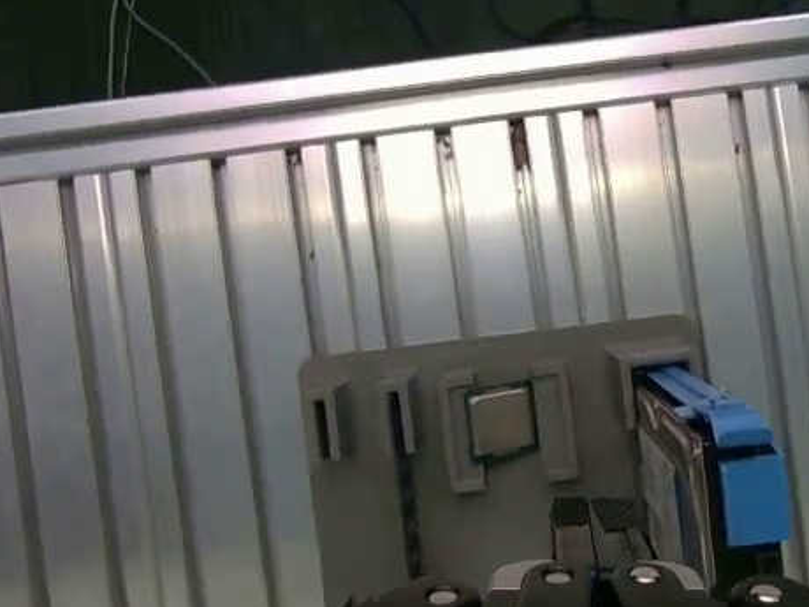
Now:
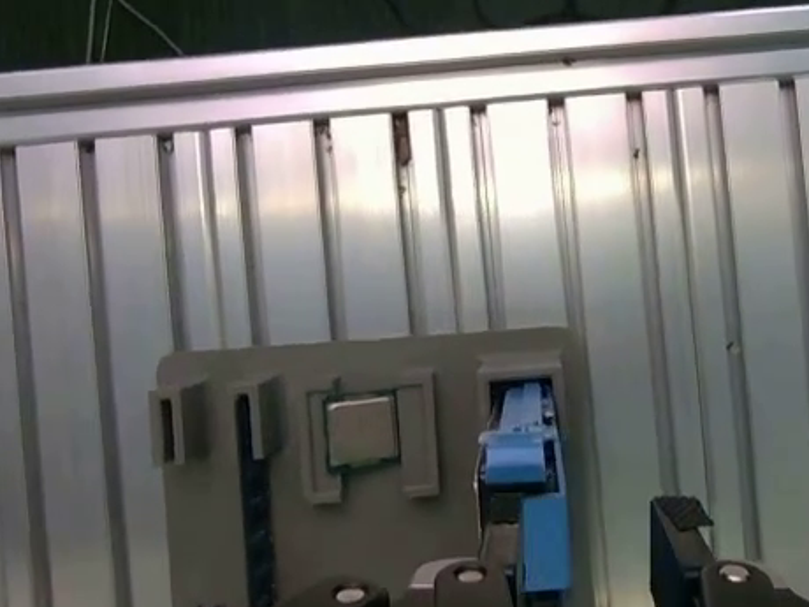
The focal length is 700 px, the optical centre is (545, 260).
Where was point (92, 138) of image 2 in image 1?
[223, 155]
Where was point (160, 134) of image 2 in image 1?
[288, 149]
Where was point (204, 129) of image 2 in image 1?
[331, 142]
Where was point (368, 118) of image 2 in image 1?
[487, 125]
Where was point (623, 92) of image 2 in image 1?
[724, 91]
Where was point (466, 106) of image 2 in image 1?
[579, 110]
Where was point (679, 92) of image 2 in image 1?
[776, 89]
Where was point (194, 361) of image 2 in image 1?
[335, 363]
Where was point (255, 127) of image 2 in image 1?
[380, 138]
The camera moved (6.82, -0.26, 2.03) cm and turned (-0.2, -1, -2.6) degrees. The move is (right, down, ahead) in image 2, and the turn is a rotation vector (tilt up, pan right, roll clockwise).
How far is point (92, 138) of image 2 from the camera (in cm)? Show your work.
Same point in image 1: (223, 155)
Lens distortion: small
With the camera's turn undone = (223, 155) rotated by (0.2, 1, 2.6) degrees = (243, 139)
Shift in x = 243 - 92 = 151 px
Pixels from centre = 243 - 545 = -302 px
Depth = (focal length · move right - pixels from centre · move ahead) / shift = (700 · 6.82 - (-302) · 2.03) / 151 = (4774 - (-613.06)) / 151 = 5387.06 / 151 = 35.7 cm
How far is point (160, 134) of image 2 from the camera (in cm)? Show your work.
Same point in image 1: (288, 149)
Lens distortion: small
With the camera's turn undone = (288, 149) rotated by (0.2, 1, 2.6) degrees = (307, 136)
Shift in x = 307 - 160 = 147 px
Pixels from centre = 307 - 545 = -238 px
Depth = (focal length · move right - pixels from centre · move ahead) / shift = (700 · 6.82 - (-238) · 2.03) / 147 = (4774 - (-483.14)) / 147 = 5257.14 / 147 = 35.8 cm
